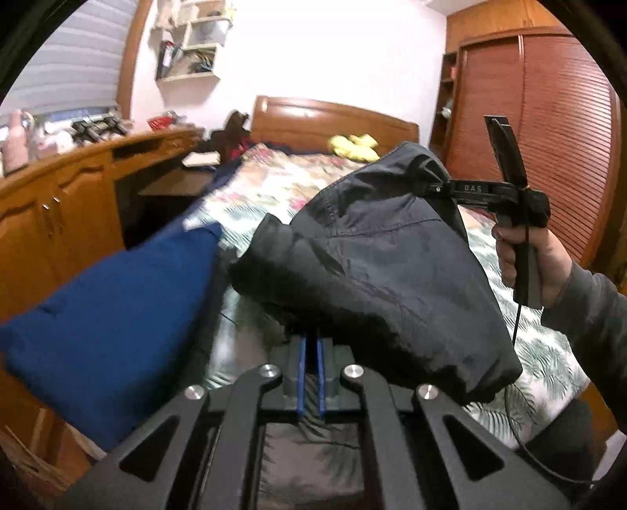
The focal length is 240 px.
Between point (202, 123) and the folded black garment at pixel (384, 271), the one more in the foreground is the folded black garment at pixel (384, 271).
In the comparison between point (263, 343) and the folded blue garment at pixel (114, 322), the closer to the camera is the folded blue garment at pixel (114, 322).
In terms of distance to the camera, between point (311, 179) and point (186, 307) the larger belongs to point (311, 179).
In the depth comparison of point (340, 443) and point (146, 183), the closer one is point (340, 443).
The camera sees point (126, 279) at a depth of 213 mm.
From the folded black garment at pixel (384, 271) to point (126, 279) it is 265 mm.
